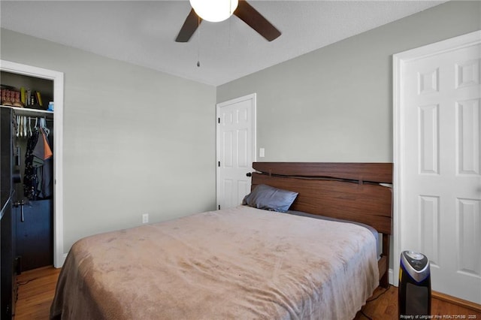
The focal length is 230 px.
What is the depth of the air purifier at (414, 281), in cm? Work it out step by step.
Edges: (414, 251), (414, 319)
Real span ≈ 38.6 cm
Apparent span = 319 − 251 = 68 px
Depth = focal length × real span / apparent span = 230 × 38.6 / 68 = 130.6 cm
